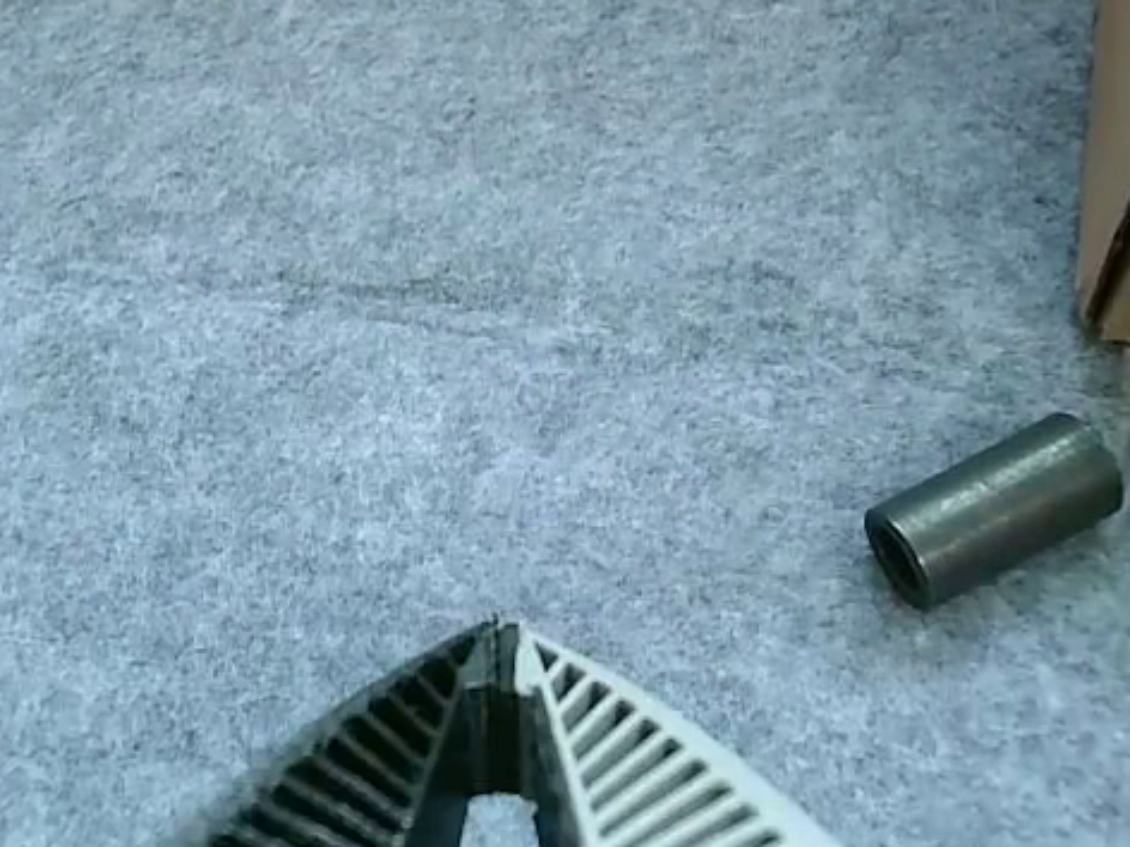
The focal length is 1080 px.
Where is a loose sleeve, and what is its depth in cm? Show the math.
Pixel: (994, 508)
Opposite edges: (970, 458), (1022, 558)
Apparent size = sqrt((1022 - 970)^2 + (558 - 458)^2) = 113 px
Actual size ≈ 1.6 cm
Depth = focal length * actual size / apparent size = 1080 * 1.6 / 113 = 15.3 cm
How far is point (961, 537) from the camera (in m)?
0.157
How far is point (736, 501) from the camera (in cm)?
18.1
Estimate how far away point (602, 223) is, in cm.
21.2
